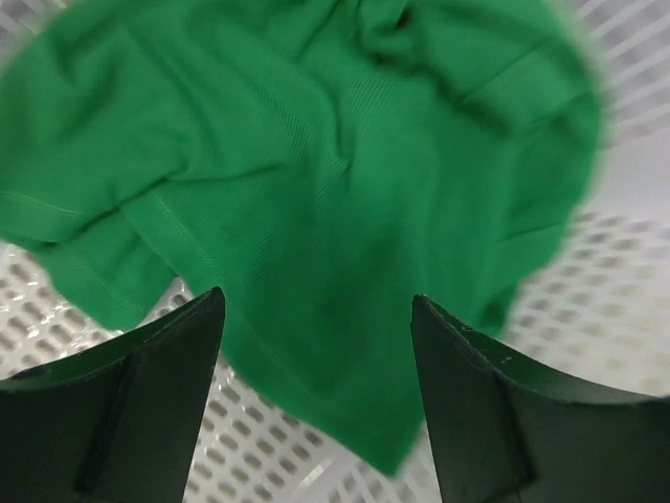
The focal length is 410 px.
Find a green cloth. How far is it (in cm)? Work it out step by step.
Position in the image: (329, 159)
Opposite edges: (55, 22), (530, 272)
Apparent size = sqrt((530 - 55)**2 + (272 - 22)**2) = 537 px
Physical size ~ 21.2 cm
Distance from the camera = focal length * physical size / apparent size = 410 * 21.2 / 537 = 16.2 cm
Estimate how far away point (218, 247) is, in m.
0.18
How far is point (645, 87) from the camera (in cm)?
15.7
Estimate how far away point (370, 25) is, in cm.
15.3
